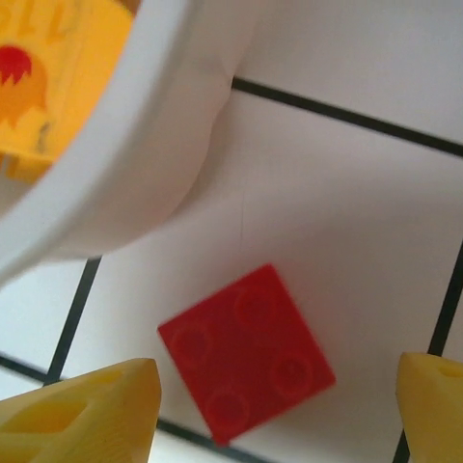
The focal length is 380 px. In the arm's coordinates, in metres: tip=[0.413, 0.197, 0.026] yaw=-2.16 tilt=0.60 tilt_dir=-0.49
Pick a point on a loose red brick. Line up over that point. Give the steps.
Loose red brick: at (247, 352)
Spot straight below the gripper: (276, 376)
Error right in the image ~ -0.006 m
Error up in the image ~ 0.007 m
Image right, in the arm's axes = (cos(yaw), sin(yaw)) = (cos(-2.16), sin(-2.16)) = (-0.556, -0.831)
Image up, in the arm's axes = (-sin(yaw), cos(yaw)) = (0.831, -0.556)
Move = error right * image right + error up * image up = -0.006 * (-0.556, -0.831) + 0.007 * (0.831, -0.556) = (0.009, 0.001) m
Target = tip + move = (0.413, 0.197) + (0.009, 0.001) = (0.422, 0.198) m
Length of the move = sqrt(0.009**2 + 0.001**2) = 0.009 m
Lined up already (within 0.02 m)? 0.009 < 0.02, so yes
